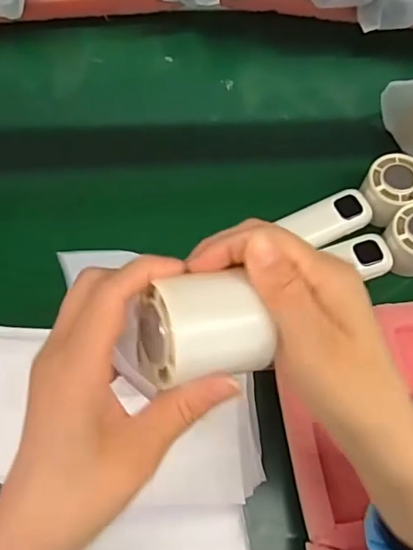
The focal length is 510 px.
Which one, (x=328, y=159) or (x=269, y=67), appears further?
(x=269, y=67)

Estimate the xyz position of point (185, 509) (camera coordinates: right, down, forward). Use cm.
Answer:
(-1.7, 17.7, 40.2)

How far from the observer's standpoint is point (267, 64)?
70.0 centimetres

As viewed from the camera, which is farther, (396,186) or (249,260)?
(396,186)

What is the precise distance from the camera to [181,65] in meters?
0.686

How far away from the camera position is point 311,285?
24.2cm

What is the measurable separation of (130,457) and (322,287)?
11.6cm

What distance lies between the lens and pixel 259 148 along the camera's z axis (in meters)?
0.577

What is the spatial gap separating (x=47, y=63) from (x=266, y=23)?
0.285m

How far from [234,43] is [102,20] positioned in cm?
17.6

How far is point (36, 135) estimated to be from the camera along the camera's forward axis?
610mm

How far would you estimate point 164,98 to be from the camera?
0.722 meters

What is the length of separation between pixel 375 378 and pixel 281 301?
2.10 inches

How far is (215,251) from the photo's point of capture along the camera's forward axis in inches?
9.96

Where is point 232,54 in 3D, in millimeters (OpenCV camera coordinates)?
(35, -299, 683)

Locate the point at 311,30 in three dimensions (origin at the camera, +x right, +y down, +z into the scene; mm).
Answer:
(134, -312, 649)

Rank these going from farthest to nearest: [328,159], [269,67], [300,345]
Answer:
[269,67], [328,159], [300,345]

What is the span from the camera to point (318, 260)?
9.77 inches

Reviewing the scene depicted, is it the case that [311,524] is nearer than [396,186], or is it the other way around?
[311,524]

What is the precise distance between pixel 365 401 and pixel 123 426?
10.9 centimetres

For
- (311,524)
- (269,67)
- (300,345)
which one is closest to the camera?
(300,345)

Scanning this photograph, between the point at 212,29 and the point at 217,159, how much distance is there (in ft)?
0.621

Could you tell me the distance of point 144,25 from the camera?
623 mm
